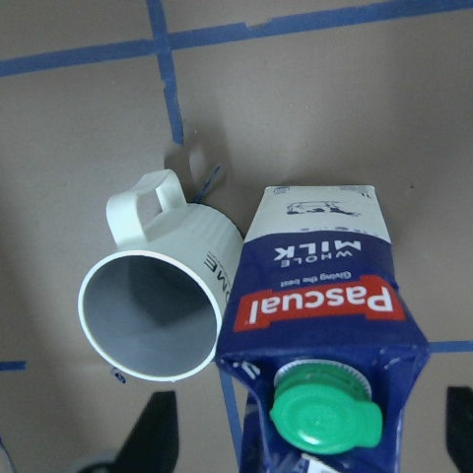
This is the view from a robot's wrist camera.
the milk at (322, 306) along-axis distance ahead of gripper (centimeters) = 0.5
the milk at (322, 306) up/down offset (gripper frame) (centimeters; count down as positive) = -3.2
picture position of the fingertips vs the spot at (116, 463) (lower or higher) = higher
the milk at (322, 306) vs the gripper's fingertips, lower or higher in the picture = higher
